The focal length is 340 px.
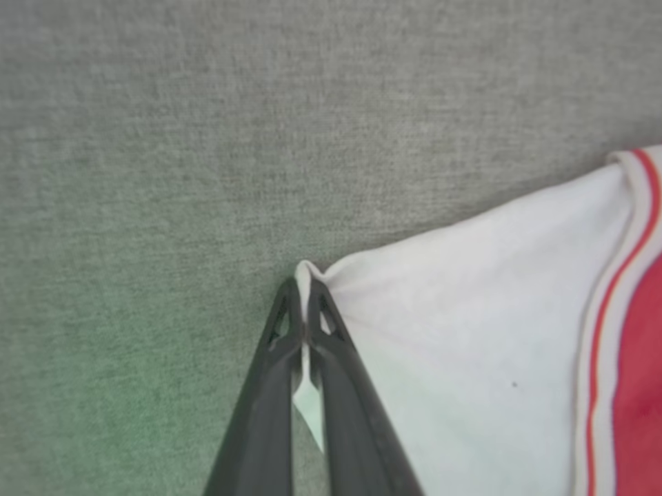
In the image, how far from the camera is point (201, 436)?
0.345ft

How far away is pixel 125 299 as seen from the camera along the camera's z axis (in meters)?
0.087

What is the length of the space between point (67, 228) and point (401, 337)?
0.317 ft

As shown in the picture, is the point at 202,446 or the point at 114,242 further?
the point at 202,446

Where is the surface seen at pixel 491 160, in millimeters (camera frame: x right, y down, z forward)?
(50, -28, 109)

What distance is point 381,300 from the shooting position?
10.2 centimetres

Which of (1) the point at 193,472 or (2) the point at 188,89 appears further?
(1) the point at 193,472

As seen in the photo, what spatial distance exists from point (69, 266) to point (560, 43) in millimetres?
158

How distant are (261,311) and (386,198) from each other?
0.049m

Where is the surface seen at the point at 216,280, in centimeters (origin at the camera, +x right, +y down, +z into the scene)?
(-3.2, 0.9, 9.3)

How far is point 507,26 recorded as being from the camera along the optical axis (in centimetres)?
10.0

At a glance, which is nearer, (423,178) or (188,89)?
(188,89)

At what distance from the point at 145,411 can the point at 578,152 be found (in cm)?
16.3

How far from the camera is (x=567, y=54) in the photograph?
0.109 m

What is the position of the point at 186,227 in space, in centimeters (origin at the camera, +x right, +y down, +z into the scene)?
(-3.8, -0.5, 8.7)

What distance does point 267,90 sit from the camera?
0.085 metres

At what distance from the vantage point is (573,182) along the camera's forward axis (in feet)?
0.372

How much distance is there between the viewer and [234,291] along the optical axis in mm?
95

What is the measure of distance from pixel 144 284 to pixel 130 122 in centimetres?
4.2

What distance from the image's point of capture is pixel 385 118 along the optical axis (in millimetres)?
96

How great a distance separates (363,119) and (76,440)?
0.125m
